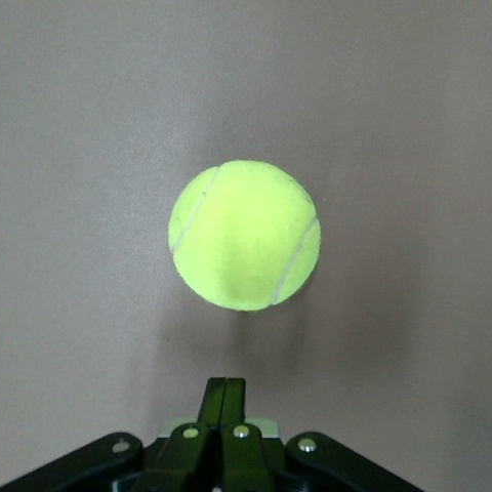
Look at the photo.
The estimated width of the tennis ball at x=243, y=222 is 2.5 inches.
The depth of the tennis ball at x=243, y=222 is 6.1 inches.
